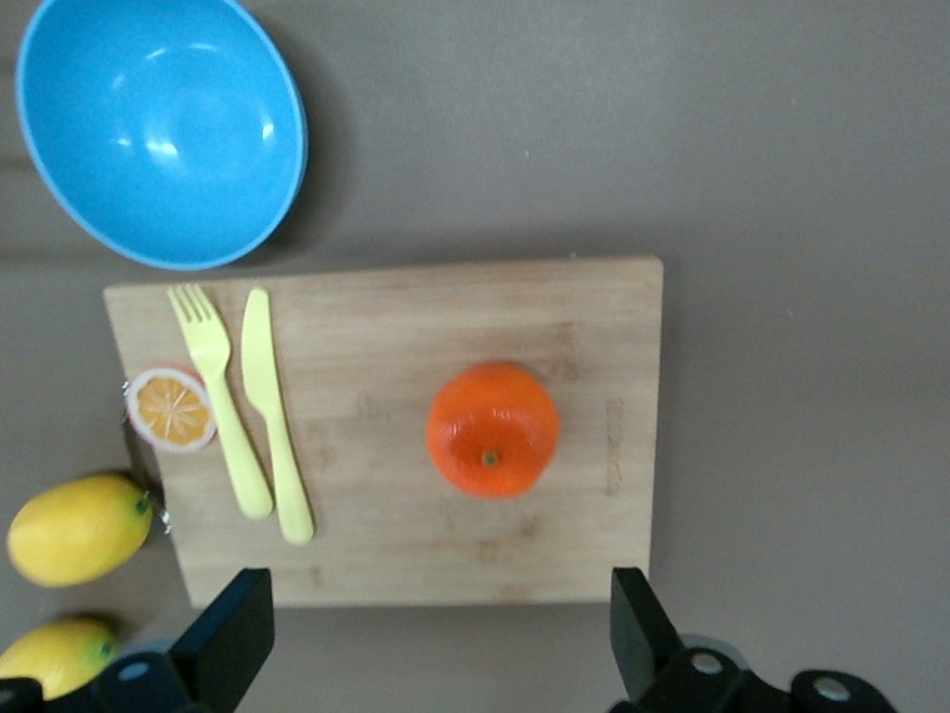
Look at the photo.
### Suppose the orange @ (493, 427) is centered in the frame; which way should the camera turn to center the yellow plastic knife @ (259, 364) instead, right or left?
left

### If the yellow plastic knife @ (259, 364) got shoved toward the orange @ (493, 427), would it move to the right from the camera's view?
yes

